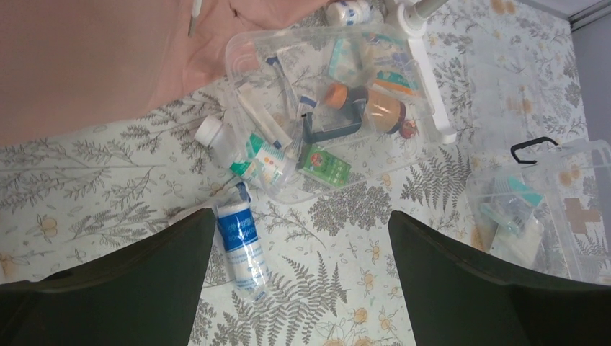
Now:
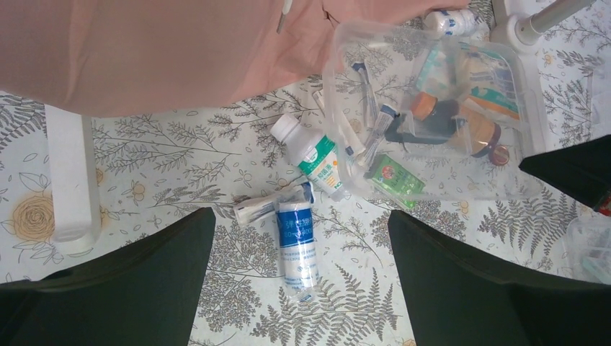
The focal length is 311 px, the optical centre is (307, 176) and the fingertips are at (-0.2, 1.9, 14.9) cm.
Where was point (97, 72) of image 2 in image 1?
out of view
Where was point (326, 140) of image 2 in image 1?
[254, 137]
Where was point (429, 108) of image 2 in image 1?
[343, 97]
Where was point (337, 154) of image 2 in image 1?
[266, 150]
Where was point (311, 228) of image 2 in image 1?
[254, 227]
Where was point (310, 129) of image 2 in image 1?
[235, 128]
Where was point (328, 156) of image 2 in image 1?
[259, 153]
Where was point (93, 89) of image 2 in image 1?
out of view
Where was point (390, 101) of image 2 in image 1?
[307, 92]
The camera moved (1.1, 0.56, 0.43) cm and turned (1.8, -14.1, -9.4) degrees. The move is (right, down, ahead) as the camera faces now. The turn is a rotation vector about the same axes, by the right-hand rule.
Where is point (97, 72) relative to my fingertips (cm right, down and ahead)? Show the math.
In image 1: out of view, so can't triangulate
Estimated depth ~ 18.0 cm
Right of the camera ~ -12.3 cm
Down from the camera ~ -6.1 cm
From the fingertips = (right, down, depth) - fingertips = (-12.3, -6.1, 18.0) - (-0.2, 1.9, 14.9) = (-12.1, -8.0, 3.1) cm
Between the fingers? no
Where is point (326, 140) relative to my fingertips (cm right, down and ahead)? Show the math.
In image 1: (254, 137)
Lens distortion: small
Without the rotation = (254, 137) rotated by (-1.8, 14.1, 9.4) degrees = (337, 145)
Parallax in x = 337 - 326 = 11 px
Pixels from centre = 337 - 307 = 30 px
Depth = (focal length * move right - pixels from centre * move ahead) / parallax = (311 * 1.1 - 30 * 0.43) / 11 = (342.1 - 12.9) / 11 = 329.2 / 11 = 29.9 cm
Right of the camera = (x - centre x) * depth / focal length = (326 - 307) * 29.9 / 311 = 1.8 cm
Down from the camera = (y - centre y) * depth / focal length = (140 - 176) * 29.9 / 311 = -3.5 cm
From the fingertips = (right, down, depth) - fingertips = (1.8, -3.5, 29.9) - (-0.2, 1.9, 14.9) = (2.0, -5.4, 15.0) cm
Between the fingers? no
